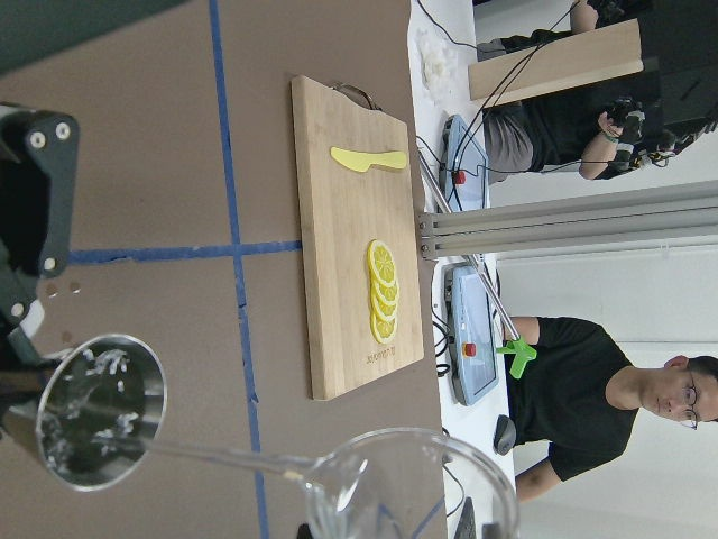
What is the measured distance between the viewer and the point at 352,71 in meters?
0.643

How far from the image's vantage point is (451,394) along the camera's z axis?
3.583 feet

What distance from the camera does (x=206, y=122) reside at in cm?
43.3

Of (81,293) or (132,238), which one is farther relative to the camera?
(132,238)

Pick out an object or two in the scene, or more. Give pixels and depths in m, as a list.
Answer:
- jigger [100, 427]: 0.180 m

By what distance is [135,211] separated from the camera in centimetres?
36.9

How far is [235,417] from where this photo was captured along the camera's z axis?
437mm

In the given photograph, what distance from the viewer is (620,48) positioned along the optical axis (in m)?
1.171

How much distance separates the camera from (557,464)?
168.2 cm

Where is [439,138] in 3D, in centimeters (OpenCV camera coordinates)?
(17.3, -28.2, 113.6)

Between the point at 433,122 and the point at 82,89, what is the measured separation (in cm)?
86.4

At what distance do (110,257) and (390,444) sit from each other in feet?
0.812

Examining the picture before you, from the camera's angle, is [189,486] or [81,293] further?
[189,486]

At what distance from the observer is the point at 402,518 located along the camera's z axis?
0.634ft

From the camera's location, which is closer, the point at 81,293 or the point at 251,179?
the point at 81,293

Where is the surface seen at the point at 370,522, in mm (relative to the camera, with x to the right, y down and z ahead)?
(4, 90, 183)

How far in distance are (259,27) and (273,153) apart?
12.0cm

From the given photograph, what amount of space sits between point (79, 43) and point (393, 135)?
58.4 centimetres
